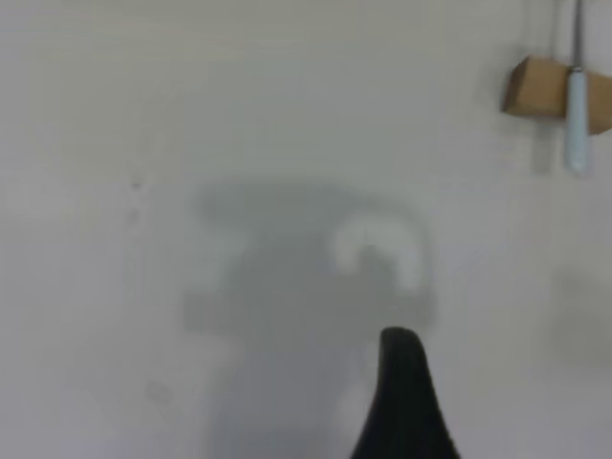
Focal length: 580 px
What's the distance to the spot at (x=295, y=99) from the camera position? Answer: 39.5 cm
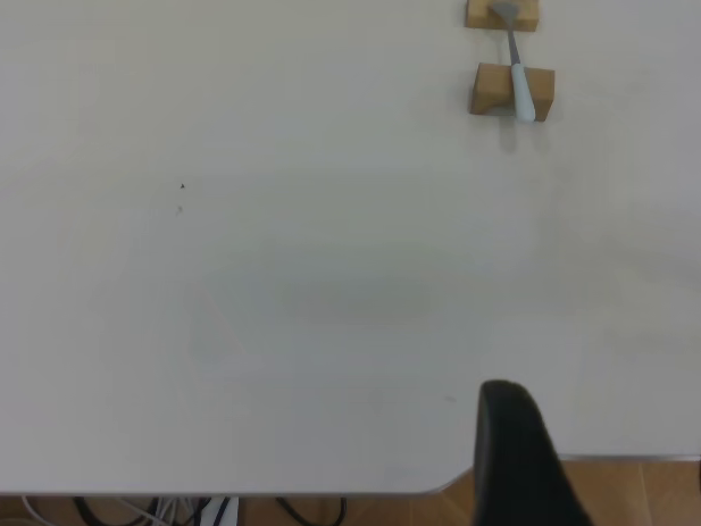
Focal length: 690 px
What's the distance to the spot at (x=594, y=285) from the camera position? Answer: 50.9 cm
